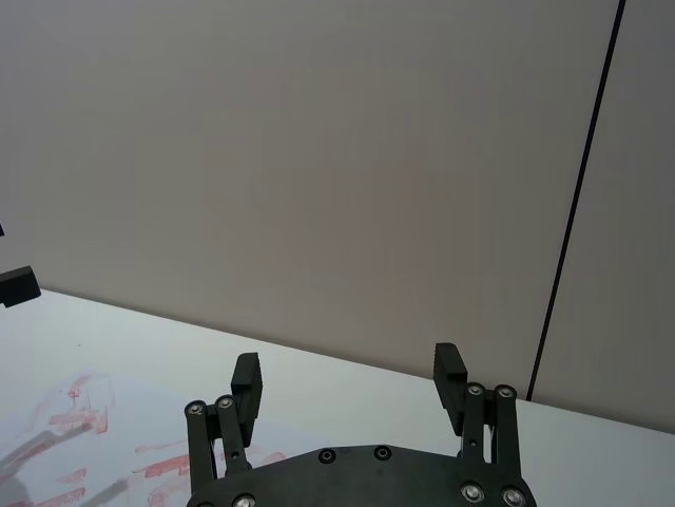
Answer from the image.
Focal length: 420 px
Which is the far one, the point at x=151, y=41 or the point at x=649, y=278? The point at x=151, y=41
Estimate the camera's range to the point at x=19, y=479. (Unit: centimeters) 32.3 cm
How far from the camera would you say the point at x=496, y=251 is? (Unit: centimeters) 42.6 cm
